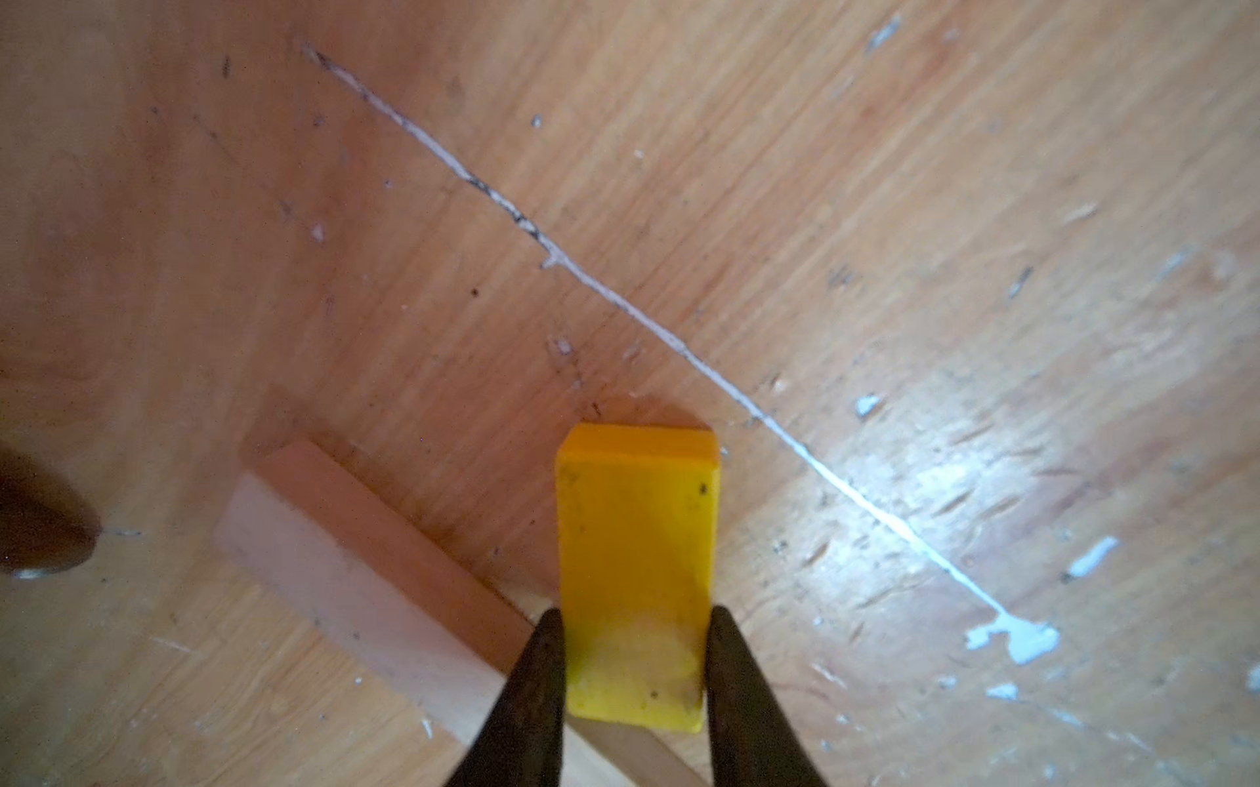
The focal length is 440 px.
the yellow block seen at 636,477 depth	7.6cm
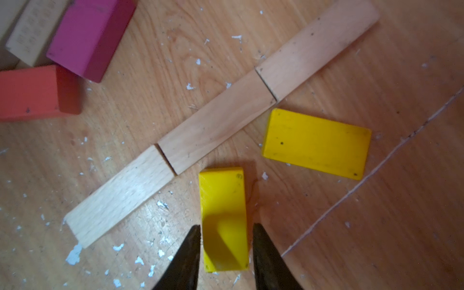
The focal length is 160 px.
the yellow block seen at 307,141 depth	9.8cm
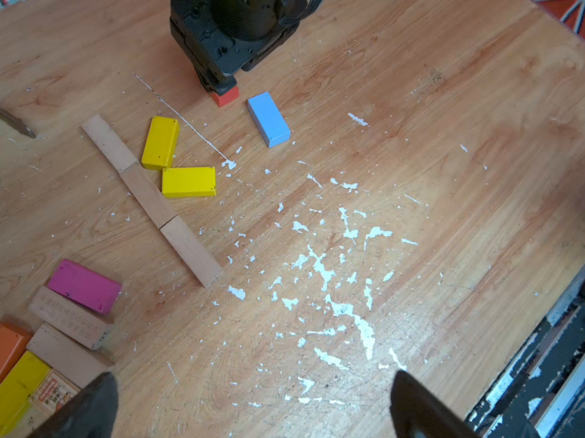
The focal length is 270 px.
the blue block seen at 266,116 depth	32.5cm
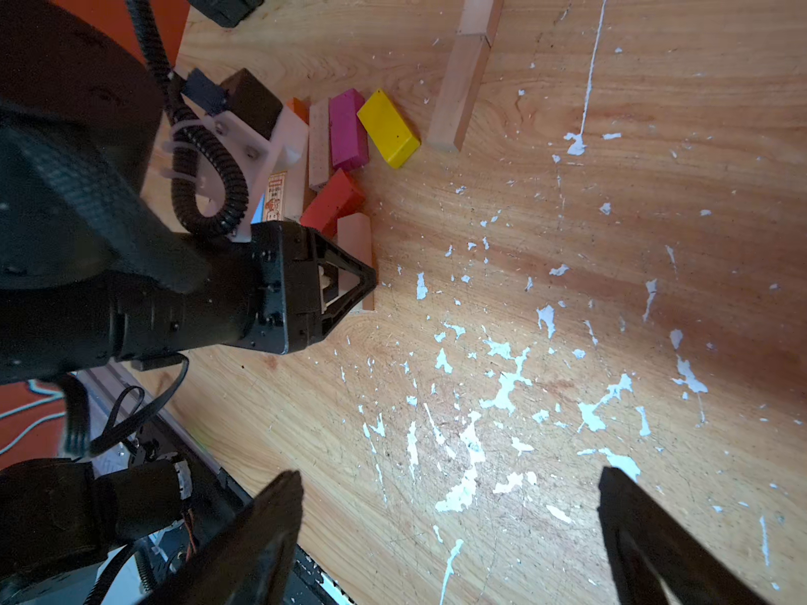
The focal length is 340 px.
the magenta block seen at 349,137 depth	29.4cm
